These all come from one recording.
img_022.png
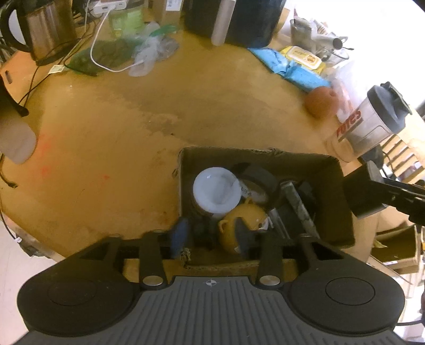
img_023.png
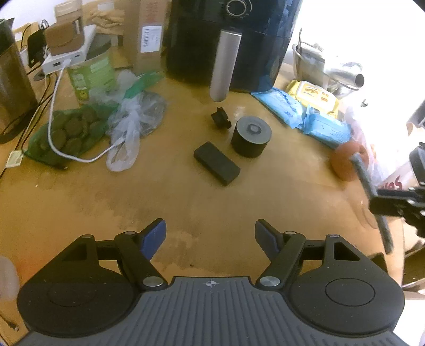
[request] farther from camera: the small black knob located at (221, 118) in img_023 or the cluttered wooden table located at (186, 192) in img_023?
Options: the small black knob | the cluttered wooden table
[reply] the small black knob
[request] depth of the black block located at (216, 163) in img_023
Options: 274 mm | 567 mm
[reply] 274 mm
